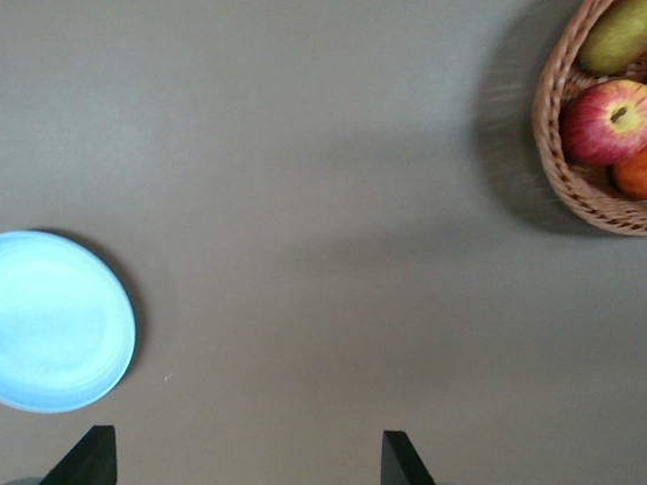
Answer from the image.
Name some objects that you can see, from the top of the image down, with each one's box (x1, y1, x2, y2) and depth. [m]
1. brown wicker basket: [533, 0, 647, 236], 0.428 m
2. green pear: [577, 0, 647, 76], 0.371 m
3. red apple: [560, 79, 647, 166], 0.384 m

